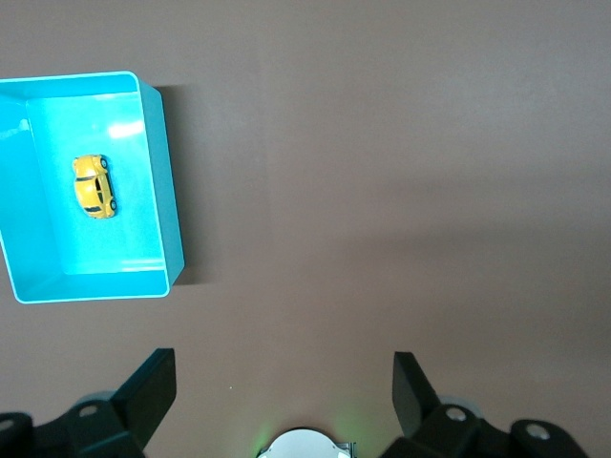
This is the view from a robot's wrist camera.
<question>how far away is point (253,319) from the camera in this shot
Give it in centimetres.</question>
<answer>Looks like 67cm.</answer>
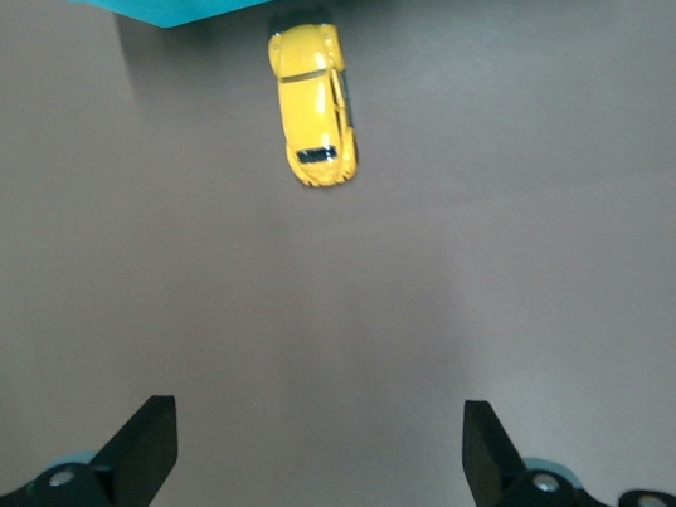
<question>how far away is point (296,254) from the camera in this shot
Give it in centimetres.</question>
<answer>Looks like 37cm.</answer>
